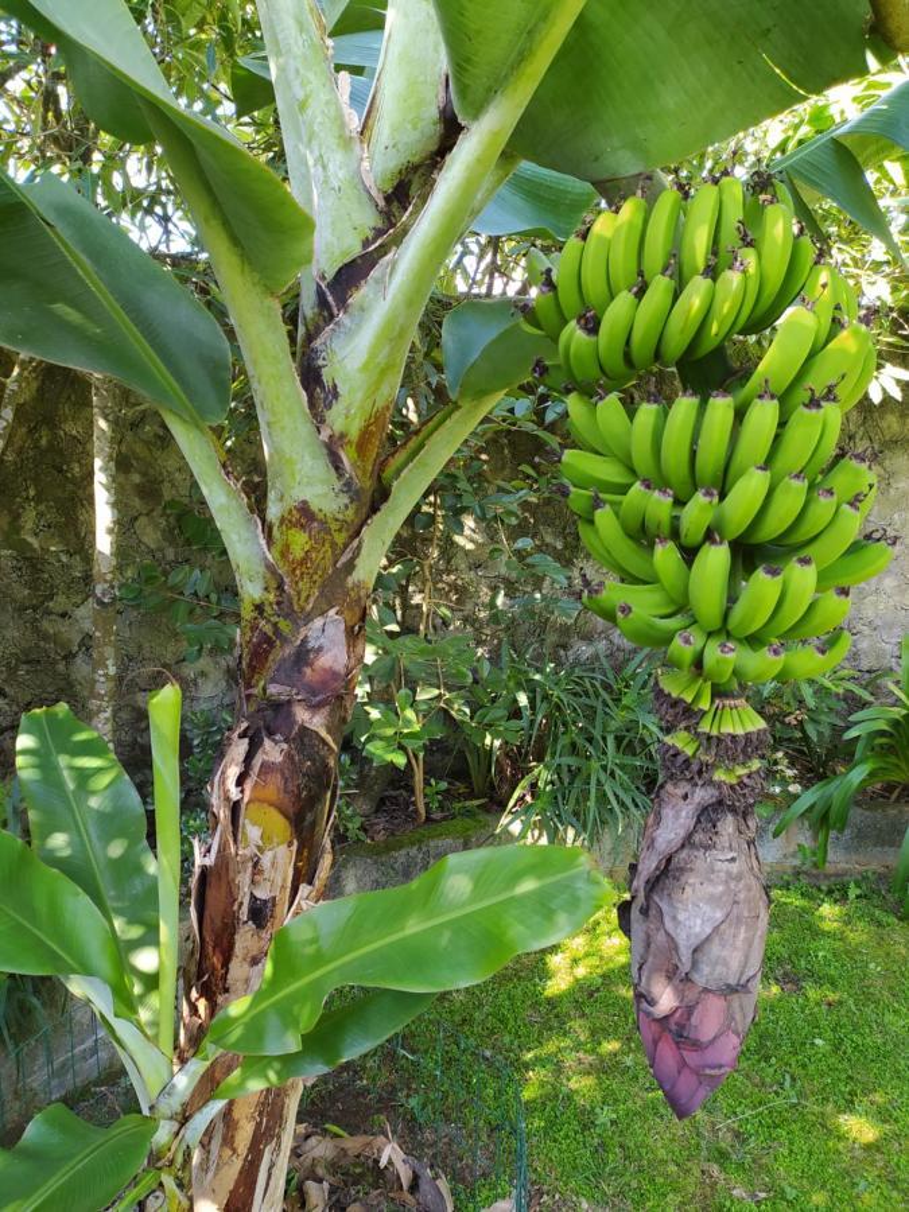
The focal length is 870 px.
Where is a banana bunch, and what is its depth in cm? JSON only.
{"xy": [723, 537], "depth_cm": 97.1}
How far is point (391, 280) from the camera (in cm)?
102.3
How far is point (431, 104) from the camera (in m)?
1.036
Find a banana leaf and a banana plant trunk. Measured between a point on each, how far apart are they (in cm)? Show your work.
Banana leaf: at (412, 937), depth ≈ 100.3 cm
Banana plant trunk: at (268, 869), depth ≈ 102.9 cm
Offset in the image plane ≈ 18.6 cm
Depth offset = 102.9 - 100.3 = 2.6 cm
Distance = √(offset in the image plane² + depth offset²) = √(18.6² + 2.6²) = 18.8 cm
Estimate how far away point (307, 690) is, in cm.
104.4
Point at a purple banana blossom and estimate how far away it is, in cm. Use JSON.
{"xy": [695, 937], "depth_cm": 88.3}
